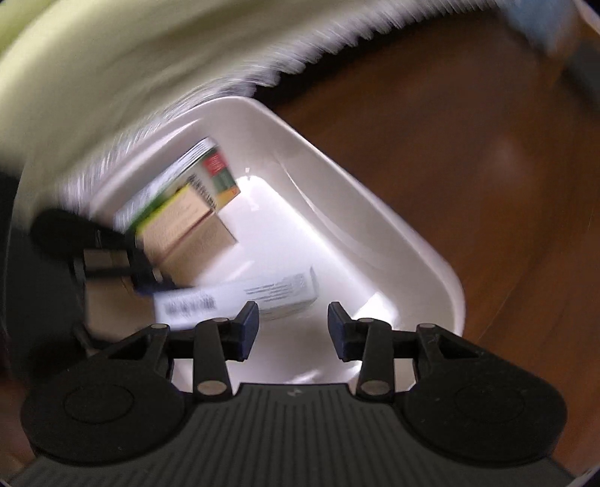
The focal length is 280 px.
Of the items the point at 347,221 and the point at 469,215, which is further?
the point at 469,215

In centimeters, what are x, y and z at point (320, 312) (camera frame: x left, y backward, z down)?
(-2.7, -26.7, 7.3)

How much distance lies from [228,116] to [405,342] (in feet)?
0.766

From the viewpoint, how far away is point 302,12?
37.8cm

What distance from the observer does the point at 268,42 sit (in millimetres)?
401

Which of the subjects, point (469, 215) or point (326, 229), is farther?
point (469, 215)

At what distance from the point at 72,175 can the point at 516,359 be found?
806 millimetres

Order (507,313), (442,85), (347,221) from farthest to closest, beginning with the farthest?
(442,85) > (507,313) > (347,221)

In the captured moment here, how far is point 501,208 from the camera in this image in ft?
1.490

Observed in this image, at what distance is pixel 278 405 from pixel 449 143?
63.0 cm

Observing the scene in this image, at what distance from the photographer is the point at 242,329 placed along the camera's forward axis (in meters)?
0.096

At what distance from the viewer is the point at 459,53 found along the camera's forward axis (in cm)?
64.7

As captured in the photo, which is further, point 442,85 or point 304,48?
point 442,85

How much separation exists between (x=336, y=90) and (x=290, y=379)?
1.994 ft

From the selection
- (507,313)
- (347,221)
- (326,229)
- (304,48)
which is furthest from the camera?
(304,48)

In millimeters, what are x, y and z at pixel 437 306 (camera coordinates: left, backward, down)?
(-95, -164, 45)

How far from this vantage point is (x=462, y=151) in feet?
1.668

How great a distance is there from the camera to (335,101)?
582mm

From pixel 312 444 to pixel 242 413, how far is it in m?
0.016

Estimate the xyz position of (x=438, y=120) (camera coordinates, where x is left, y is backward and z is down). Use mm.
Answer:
(-336, -543, -272)

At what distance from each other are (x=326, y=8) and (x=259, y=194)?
1.349 ft

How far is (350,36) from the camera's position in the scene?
0.480m

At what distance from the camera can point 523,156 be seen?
49.3 centimetres
